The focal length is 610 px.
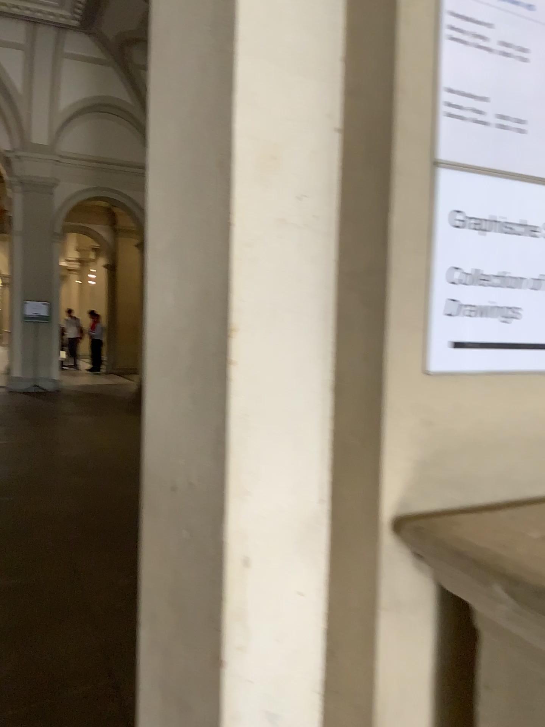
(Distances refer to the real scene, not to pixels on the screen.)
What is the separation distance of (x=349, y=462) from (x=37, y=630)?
7.24 ft

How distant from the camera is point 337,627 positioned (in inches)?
38.0

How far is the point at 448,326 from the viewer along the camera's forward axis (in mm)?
910

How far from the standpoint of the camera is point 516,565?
0.65 meters

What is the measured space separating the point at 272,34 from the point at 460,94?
295 mm

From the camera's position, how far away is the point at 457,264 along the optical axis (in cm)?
89

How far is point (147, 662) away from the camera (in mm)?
1233

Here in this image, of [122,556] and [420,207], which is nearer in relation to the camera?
[420,207]

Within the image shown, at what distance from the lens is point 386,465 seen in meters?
0.90

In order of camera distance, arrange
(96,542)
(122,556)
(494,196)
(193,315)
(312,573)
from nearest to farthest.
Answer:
(494,196) < (312,573) < (193,315) < (122,556) < (96,542)

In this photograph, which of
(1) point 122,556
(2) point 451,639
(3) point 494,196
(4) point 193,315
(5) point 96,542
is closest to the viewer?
(2) point 451,639

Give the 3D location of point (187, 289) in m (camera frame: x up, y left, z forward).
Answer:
(0.12, 0.16, 1.14)

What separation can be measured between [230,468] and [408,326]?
35 centimetres

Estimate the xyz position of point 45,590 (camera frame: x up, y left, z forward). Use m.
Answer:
(-1.14, 1.09, 2.92)

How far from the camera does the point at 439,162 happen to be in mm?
878

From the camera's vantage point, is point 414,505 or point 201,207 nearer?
point 414,505

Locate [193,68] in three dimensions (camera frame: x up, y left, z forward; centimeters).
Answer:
(47, 13, 98)

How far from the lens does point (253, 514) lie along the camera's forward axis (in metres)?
0.96

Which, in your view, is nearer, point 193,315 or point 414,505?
point 414,505

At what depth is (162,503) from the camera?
3.78 feet

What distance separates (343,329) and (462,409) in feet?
0.71

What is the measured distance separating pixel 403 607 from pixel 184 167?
0.89 metres

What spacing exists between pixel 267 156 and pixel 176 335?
1.24ft
